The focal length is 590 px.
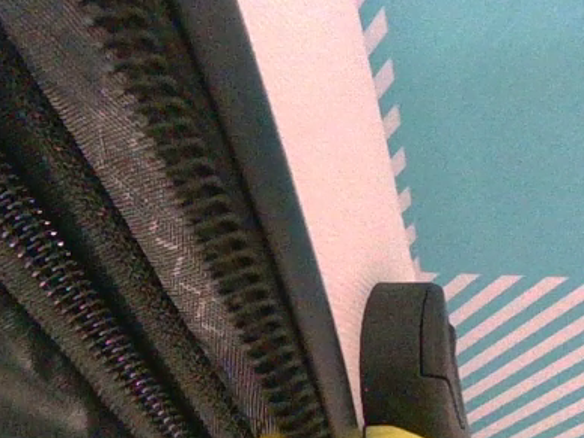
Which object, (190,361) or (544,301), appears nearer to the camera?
(190,361)

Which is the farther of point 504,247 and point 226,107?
point 504,247

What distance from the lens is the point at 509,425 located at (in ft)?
0.647

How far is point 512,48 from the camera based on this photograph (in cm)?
13.0

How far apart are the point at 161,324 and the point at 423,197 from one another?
9.5 cm

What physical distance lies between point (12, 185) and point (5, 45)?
0.018 meters

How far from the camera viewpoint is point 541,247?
0.155m

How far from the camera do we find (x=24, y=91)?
0.236 ft

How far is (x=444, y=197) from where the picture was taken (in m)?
0.157

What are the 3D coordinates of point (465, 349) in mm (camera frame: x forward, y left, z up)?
(184, -56, -42)

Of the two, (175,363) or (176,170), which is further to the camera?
(175,363)

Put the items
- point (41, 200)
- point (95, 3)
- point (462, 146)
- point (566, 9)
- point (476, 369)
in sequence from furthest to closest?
point (476, 369)
point (462, 146)
point (566, 9)
point (41, 200)
point (95, 3)

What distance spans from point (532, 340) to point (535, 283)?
0.022 metres

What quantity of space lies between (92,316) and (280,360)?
1.43 inches

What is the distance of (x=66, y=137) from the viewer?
0.074 meters

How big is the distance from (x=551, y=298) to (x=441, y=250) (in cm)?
3.4

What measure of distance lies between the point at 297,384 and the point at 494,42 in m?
0.101

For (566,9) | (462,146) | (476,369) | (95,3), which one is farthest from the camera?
(476,369)

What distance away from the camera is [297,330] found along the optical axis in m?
0.062

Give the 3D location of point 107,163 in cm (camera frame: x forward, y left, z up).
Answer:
(7.2, 2.2, 0.7)

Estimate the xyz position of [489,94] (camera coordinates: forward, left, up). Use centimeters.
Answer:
(13.7, -4.7, 2.9)

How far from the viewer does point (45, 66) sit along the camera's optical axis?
69 mm

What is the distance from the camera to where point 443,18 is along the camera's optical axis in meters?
0.132
